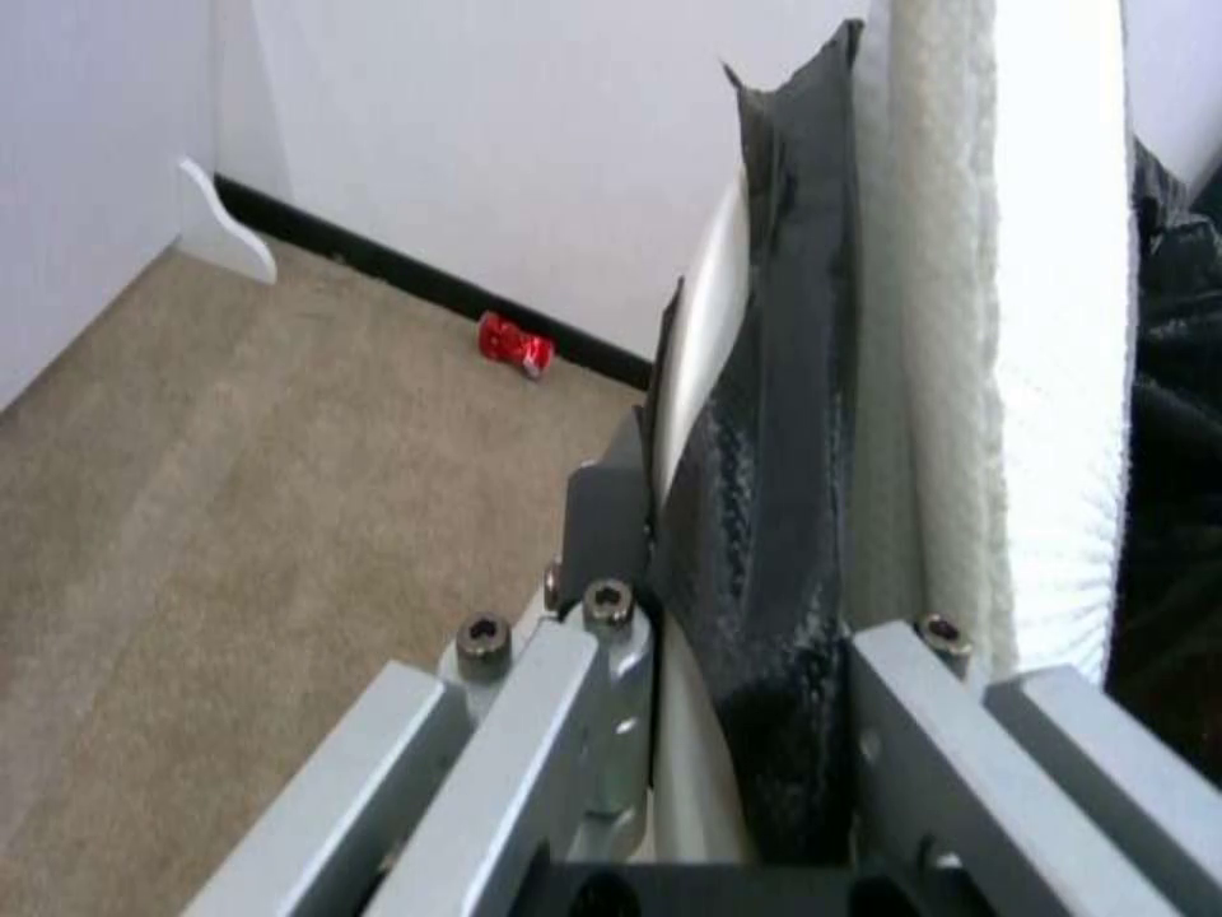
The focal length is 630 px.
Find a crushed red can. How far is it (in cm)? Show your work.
Location: (514, 345)
Opposite edges: (477, 329), (550, 363)
Size in pixels = √((550 − 477)² + (363 − 329)²) = 81 px
Actual size ≈ 13.5 cm
Depth = focal length × actual size ÷ size in pixels = 630 × 13.5 ÷ 81 = 105.0 cm
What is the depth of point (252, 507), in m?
0.765
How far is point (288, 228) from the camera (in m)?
1.074
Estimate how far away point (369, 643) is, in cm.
71.9
